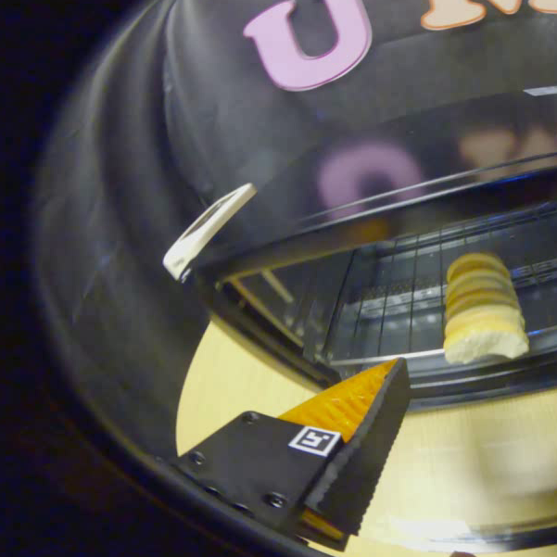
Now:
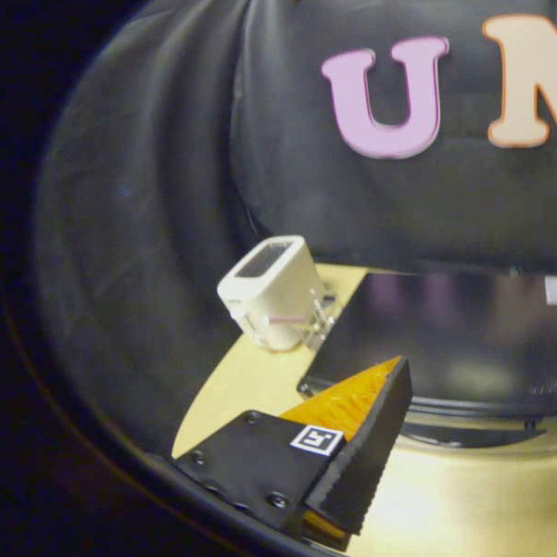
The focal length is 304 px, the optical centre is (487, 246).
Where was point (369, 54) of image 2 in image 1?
[288, 2]
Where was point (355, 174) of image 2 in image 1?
[297, 116]
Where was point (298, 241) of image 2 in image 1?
[245, 187]
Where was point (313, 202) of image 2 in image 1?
[262, 162]
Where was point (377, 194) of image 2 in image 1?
[323, 124]
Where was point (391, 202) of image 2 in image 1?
[340, 128]
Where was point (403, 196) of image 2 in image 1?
[350, 116]
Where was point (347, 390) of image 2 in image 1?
on the gripper
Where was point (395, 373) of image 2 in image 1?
on the gripper
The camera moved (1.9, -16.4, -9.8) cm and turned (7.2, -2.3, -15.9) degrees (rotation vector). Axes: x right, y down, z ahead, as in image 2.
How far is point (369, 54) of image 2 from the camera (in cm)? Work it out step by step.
Match in image 1: (288, 2)
Lens distortion: too large to triangulate
Depth ≈ 47.4 cm
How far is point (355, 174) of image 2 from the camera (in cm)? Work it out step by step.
Match in image 1: (297, 116)
Lens distortion: too large to triangulate
Depth ≈ 64.4 cm
